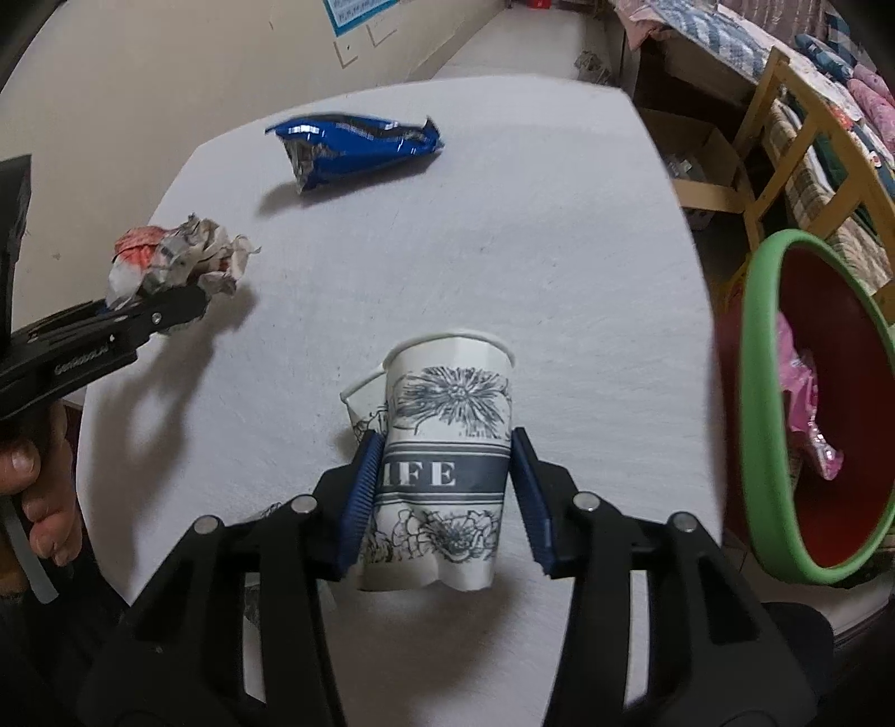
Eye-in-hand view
Looking at the paper cup at pixel (446, 460), how wide is it? Measure in cm.
=> ~3.9 cm.
